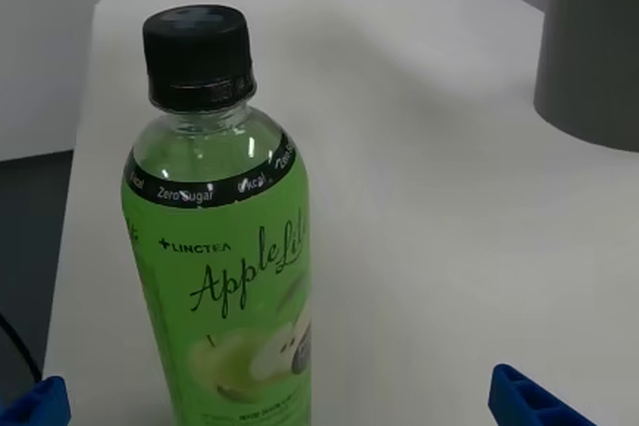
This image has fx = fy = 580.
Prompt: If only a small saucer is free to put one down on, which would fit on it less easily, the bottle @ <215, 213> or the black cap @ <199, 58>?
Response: The bottle.

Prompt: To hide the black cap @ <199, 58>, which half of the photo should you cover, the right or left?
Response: Left.

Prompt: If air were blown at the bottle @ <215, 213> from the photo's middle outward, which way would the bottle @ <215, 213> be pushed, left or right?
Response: Left.

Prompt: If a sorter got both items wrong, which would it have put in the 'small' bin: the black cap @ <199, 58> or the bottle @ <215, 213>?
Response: The bottle.

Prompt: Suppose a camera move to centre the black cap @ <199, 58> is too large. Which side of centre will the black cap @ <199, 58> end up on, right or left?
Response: Right.

